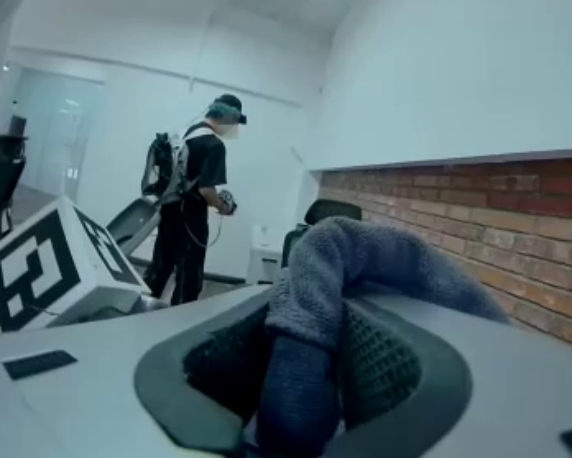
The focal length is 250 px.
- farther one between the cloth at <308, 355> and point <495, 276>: Point <495, 276>.
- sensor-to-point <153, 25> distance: 2.035 m.
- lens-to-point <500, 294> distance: 0.613 m.
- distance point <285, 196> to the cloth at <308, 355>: 2.948 m.
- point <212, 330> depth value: 0.075 m.
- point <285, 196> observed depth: 3.008 m.
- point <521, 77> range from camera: 0.382 m.
